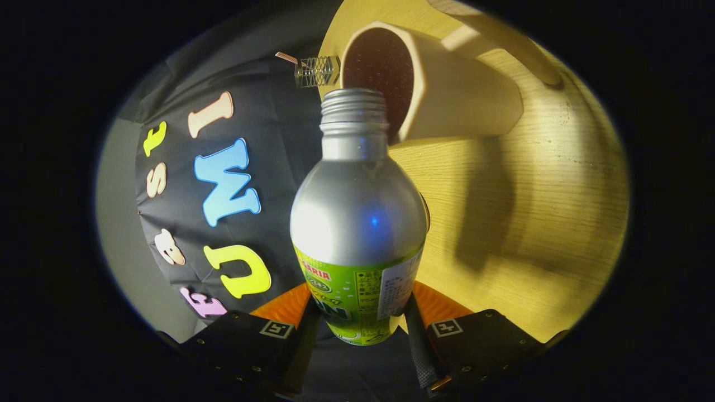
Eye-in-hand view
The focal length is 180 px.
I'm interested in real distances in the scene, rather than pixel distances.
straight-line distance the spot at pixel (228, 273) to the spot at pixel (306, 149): 73 cm
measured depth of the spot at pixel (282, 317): 8 cm
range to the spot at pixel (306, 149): 66 cm
